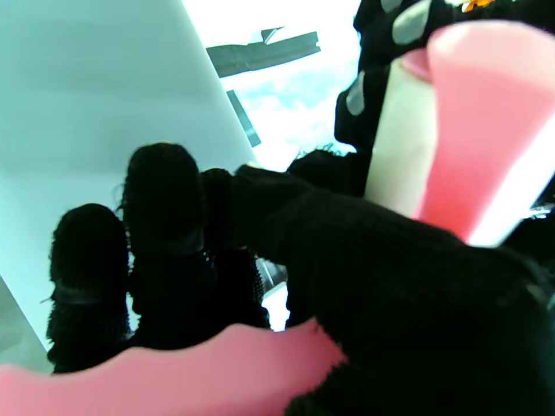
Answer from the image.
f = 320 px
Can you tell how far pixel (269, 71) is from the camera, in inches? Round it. About 30 inches from the camera.
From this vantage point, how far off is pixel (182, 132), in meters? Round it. Estimated at 0.19 meters.
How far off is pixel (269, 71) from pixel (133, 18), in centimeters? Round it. My estimate is 63 centimeters.
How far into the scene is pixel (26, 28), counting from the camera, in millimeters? About 142 millimeters from the camera.
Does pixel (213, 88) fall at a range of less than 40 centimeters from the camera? yes
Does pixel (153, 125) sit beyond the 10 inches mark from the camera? no
